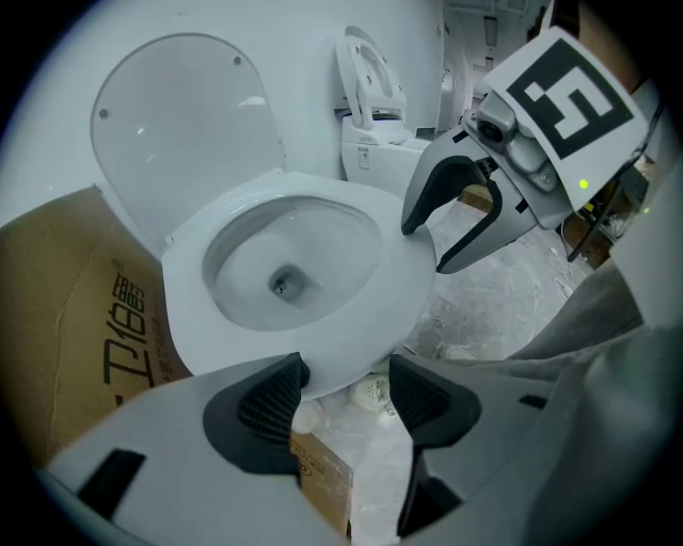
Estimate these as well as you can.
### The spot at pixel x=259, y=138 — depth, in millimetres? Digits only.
271

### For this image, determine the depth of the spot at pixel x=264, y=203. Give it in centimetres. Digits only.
28.7

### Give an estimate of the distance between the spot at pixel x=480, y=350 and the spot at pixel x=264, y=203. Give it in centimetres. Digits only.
79.6

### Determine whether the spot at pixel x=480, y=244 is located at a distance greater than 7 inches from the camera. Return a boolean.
False

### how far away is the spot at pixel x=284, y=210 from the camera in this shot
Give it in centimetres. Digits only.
33.0

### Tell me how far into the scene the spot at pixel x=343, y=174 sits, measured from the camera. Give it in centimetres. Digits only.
84.2

